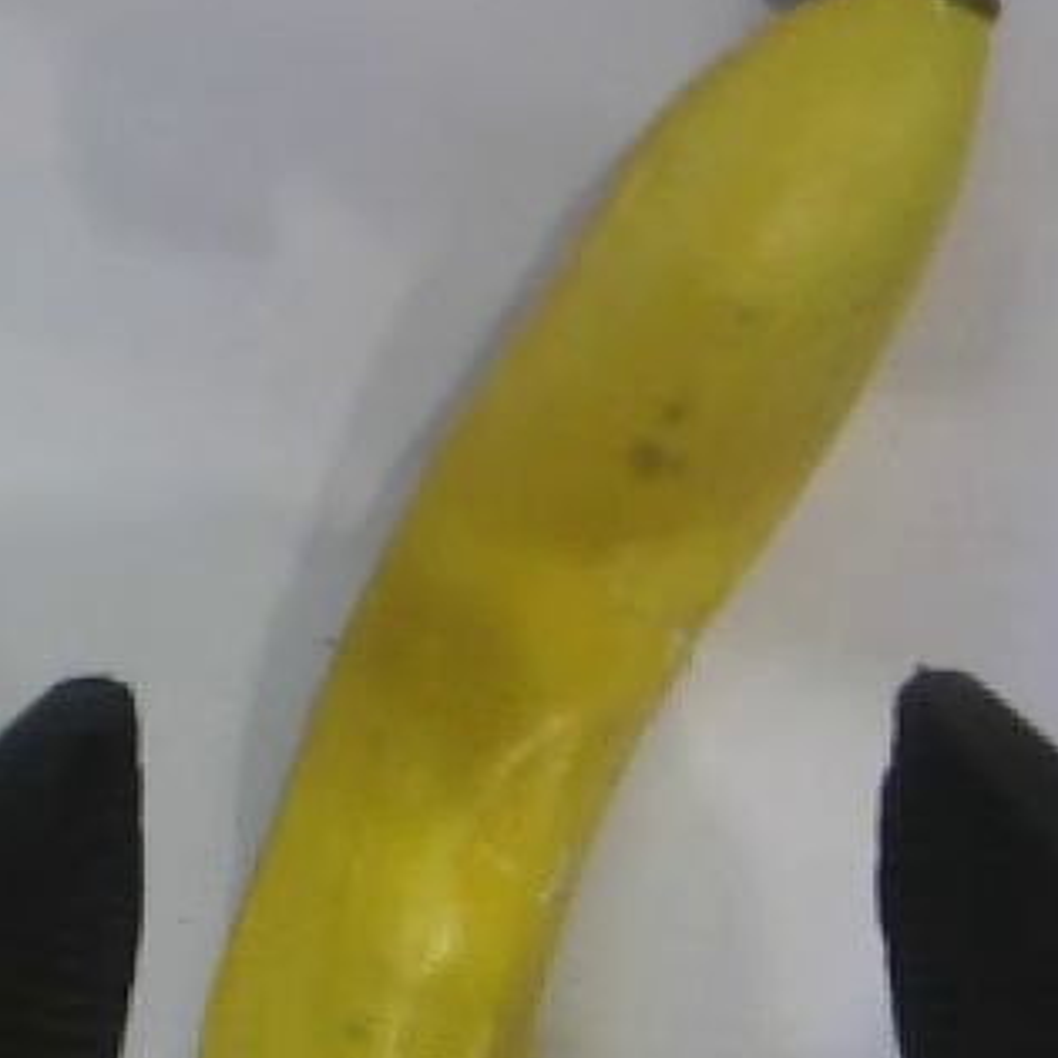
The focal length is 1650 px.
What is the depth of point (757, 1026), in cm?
18.9
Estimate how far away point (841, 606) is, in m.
0.18
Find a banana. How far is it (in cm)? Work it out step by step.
Pixel: (609, 582)
Opposite edges: (403, 515), (700, 640)
Size in pixels = √((700 - 403)² + (640 - 515)²) = 322 px
True size ≈ 3.1 cm
Depth = focal length × true size / size in pixels = 1650 × 3.1 / 322 = 15.9 cm
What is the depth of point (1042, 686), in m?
0.18
